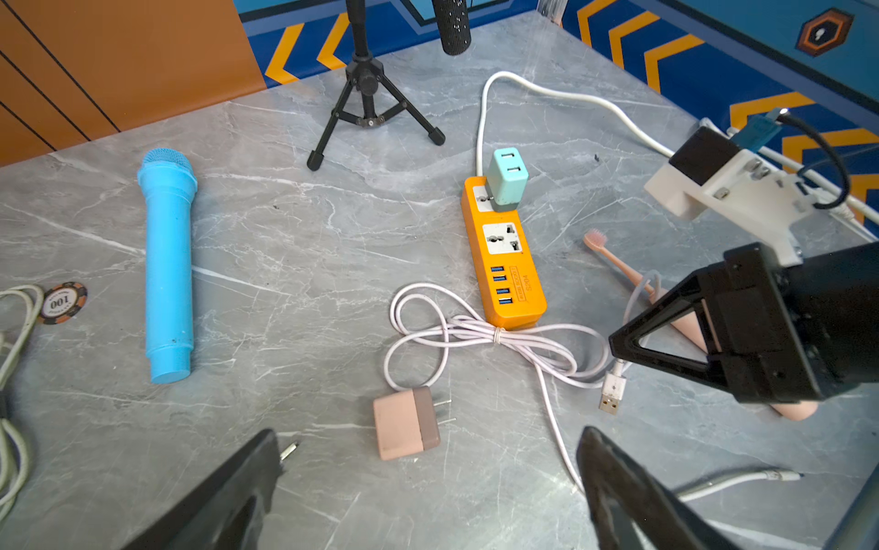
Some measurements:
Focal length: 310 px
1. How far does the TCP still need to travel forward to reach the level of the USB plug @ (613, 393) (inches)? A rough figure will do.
about 4 in
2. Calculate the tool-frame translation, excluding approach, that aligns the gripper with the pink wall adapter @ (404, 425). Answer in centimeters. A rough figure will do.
2 cm left, then 11 cm down
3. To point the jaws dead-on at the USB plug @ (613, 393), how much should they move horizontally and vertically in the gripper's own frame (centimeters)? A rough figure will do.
14 cm right, then 10 cm down
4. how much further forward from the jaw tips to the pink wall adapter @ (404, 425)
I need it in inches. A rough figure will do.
about 4 in
